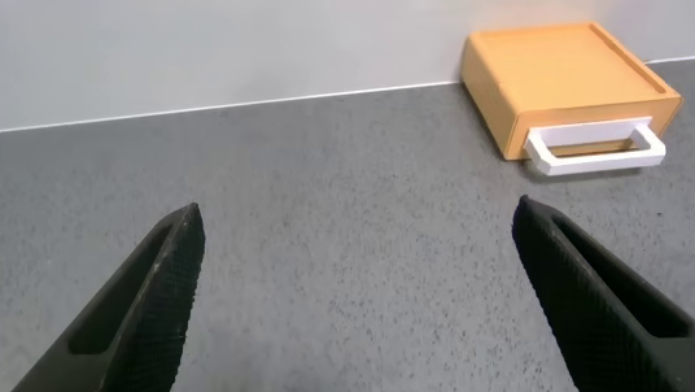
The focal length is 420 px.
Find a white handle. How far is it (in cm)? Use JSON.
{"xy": [611, 130], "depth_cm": 50.7}
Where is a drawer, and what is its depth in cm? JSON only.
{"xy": [576, 105], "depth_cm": 48.7}
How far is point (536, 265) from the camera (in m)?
0.106
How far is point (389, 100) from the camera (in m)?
0.663
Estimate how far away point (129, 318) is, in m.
0.077
